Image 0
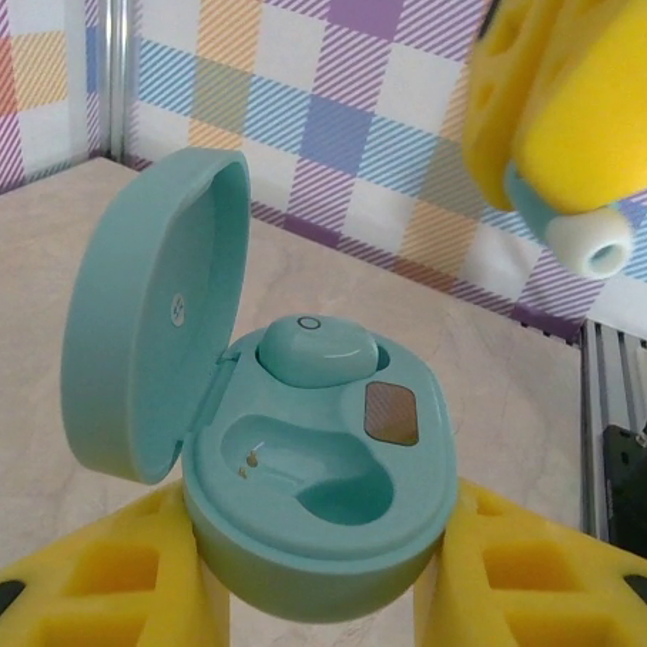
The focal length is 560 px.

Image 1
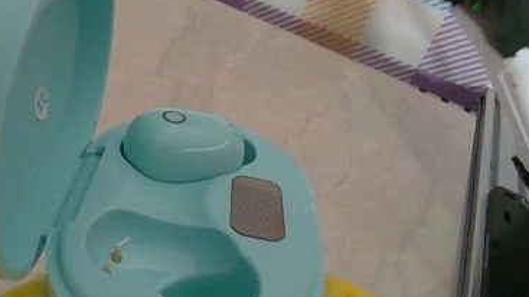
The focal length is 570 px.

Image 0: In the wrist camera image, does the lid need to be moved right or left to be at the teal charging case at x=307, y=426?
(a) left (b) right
b
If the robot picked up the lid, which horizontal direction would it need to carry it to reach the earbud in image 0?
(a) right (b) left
a
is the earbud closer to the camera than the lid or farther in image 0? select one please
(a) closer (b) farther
b
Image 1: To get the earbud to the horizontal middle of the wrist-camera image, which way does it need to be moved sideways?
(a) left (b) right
b
